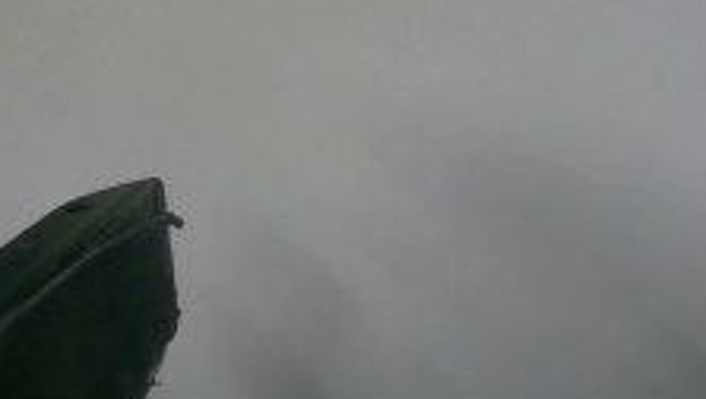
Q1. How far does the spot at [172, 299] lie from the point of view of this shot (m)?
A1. Approx. 0.090 m

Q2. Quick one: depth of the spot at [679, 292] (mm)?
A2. Approx. 117 mm

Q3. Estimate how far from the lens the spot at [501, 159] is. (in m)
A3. Approx. 0.141 m

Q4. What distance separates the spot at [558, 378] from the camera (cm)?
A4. Approx. 11.4 cm

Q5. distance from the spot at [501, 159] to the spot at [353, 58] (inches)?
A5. Approx. 1.9 in

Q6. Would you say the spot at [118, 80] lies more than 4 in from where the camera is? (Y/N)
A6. Y

